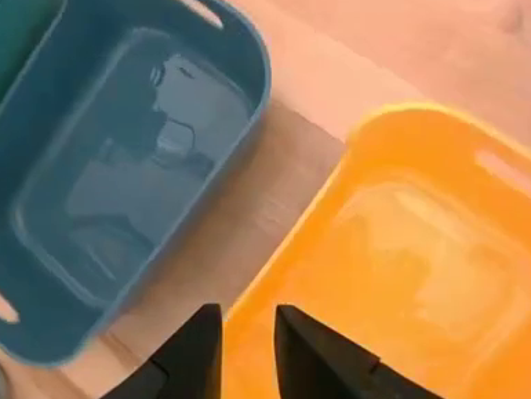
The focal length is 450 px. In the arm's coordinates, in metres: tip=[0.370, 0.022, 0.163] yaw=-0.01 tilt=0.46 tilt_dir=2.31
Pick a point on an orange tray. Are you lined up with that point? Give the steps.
Orange tray: pixel (461, 258)
Going straight down, the gripper lands at: (312, 266)
Offset right in the picture ≈ 0.080 m
Offset up in the picture ≈ 0.006 m
Picture right, in the arm's axes = (cos(yaw), sin(yaw)) = (cos(-0.01), sin(-0.01)) = (1.000, -0.010)
Picture up, in the arm's axes = (-sin(yaw), cos(yaw)) = (0.010, 1.000)
Move = offset right · picture right + offset up · picture up = 0.080 · (1.000, -0.010) + 0.006 · (0.010, 1.000) = (0.080, 0.005) m
Goal = tip + move = (0.370, 0.022) + (0.080, 0.005) = (0.450, 0.027) m
Length of the move = √(0.080² + 0.005²) = 0.080 m
Lined up (within 0.02 m)? 0.080 ≥ 0.02, so no
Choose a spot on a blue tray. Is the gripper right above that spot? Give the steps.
Blue tray: pixel (117, 135)
Going straight down, the gripper lands at: (312, 266)
Offset right in the picture ≈ -0.128 m
Offset up in the picture ≈ 0.084 m
Picture right, in the arm's axes = (cos(yaw), sin(yaw)) = (cos(-0.01), sin(-0.01)) = (1.000, -0.010)
Picture up, in the arm's axes = (-sin(yaw), cos(yaw)) = (0.010, 1.000)
Move = offset right · picture right + offset up · picture up = -0.128 · (1.000, -0.010) + 0.084 · (0.010, 1.000) = (-0.127, 0.085) m
Goal = tip + move = (0.370, 0.022) + (-0.127, 0.085) = (0.243, 0.107) m
Length of the move = √((-0.127)² + 0.085²) = 0.153 m
Lined up (within 0.02 m)? 0.153 ≥ 0.02, so no
